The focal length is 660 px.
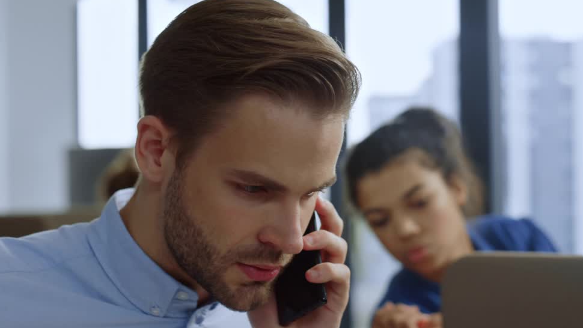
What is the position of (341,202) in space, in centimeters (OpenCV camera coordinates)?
(28, 22, 377)

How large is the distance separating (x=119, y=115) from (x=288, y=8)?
537 centimetres

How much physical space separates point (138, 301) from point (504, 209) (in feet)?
9.87

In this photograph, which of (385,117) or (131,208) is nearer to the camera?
(131,208)

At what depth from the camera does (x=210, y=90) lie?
1001 millimetres

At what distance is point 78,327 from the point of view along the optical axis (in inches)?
38.0

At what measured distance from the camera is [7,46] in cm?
610

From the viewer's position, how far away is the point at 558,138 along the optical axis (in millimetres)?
3686

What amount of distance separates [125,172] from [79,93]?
4.38m

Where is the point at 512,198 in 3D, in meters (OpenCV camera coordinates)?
(1.22, 0.19, 3.68)

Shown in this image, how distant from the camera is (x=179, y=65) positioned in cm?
104

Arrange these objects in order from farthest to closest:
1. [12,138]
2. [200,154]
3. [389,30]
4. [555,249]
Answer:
[12,138], [389,30], [555,249], [200,154]

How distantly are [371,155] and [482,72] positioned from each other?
1.58 metres

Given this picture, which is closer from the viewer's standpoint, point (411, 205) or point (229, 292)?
point (229, 292)

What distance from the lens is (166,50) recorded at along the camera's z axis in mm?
1055

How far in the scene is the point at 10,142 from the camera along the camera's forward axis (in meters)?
6.15

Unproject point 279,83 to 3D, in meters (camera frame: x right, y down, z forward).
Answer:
(-0.02, -0.12, 0.98)

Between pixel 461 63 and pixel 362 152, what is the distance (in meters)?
1.61

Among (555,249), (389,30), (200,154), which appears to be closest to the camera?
(200,154)

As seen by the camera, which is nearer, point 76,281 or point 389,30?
point 76,281

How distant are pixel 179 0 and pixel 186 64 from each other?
4938 millimetres

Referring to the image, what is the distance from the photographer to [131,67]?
19.8 ft

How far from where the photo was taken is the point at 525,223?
2307mm
